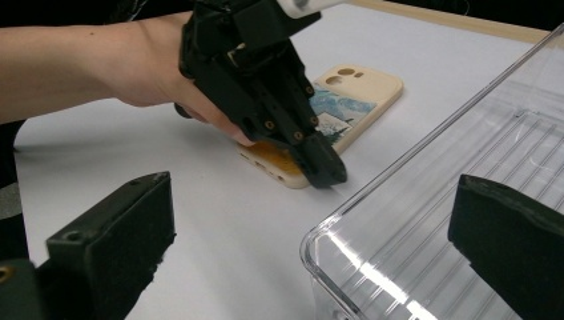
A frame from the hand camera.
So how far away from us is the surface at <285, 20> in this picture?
14.4 cm
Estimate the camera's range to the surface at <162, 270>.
19.1 cm
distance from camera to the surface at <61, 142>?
31.3 cm
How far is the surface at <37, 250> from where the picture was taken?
21.8 cm
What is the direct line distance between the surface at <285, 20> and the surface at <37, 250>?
24.4 cm
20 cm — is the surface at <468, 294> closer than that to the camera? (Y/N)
Y
